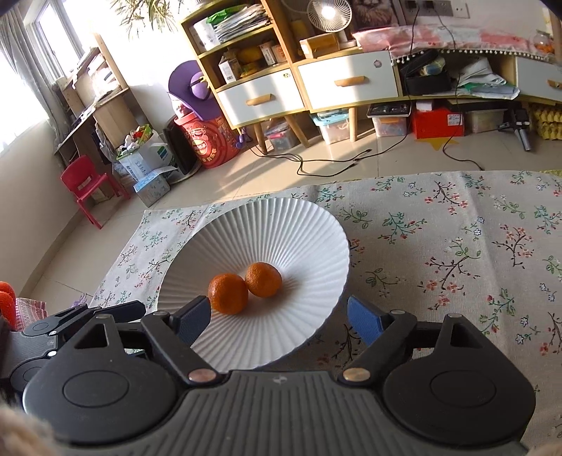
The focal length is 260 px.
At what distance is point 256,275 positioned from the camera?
248 millimetres

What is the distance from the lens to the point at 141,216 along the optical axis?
1354 mm

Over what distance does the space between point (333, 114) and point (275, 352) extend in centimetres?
106.1

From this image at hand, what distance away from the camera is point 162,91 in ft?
4.42

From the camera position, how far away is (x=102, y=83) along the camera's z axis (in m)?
1.35

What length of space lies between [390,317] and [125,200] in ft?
6.62

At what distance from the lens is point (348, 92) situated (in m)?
0.88

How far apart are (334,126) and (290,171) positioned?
0.29 m

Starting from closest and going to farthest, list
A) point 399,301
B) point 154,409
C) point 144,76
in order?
point 154,409 → point 399,301 → point 144,76

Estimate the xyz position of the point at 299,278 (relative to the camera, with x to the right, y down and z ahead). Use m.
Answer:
(0.020, 0.039, 0.254)

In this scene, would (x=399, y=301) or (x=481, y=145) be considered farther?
(x=481, y=145)

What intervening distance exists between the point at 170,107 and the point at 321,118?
1.02 metres

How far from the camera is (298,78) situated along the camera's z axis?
34.88 inches

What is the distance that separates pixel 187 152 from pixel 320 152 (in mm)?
754

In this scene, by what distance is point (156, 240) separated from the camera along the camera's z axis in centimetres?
43.8

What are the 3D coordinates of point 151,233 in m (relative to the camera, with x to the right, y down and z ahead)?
(-0.247, -0.011, 0.465)

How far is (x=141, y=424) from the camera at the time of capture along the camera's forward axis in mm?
36

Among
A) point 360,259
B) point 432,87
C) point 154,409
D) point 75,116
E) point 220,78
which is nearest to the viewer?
point 154,409

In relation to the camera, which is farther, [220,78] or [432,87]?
[220,78]

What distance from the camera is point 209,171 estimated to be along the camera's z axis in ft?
4.51

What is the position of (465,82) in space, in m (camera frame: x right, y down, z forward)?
(0.704, -0.589, 0.663)

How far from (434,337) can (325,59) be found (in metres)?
1.01

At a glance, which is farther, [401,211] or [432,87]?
[432,87]
